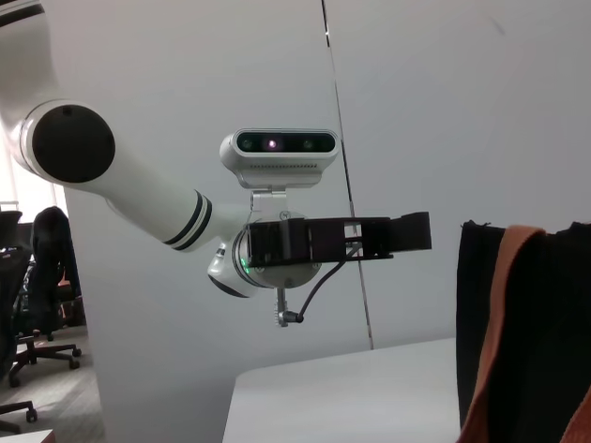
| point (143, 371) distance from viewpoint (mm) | 832 |
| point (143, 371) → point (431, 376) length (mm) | 410 |
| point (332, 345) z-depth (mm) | 843 |
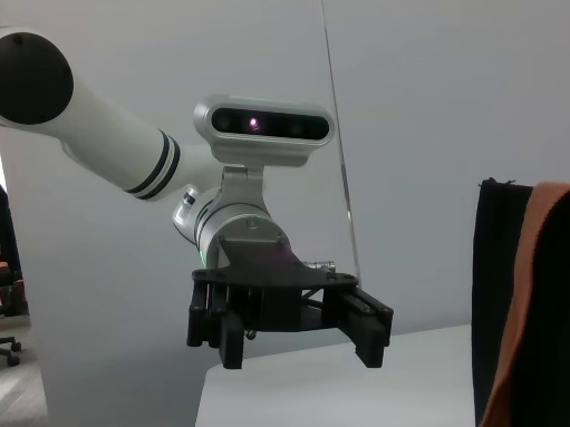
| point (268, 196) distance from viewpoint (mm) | 828 |
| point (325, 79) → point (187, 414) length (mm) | 447 |
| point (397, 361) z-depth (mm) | 755 |
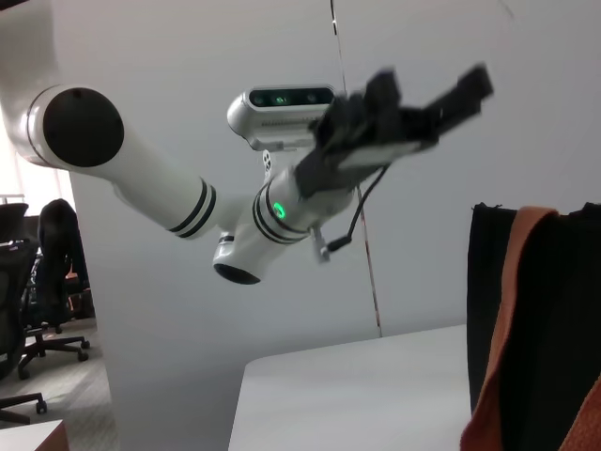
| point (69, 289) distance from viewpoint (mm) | 3244 |
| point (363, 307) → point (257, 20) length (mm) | 441 |
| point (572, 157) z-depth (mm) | 846 |
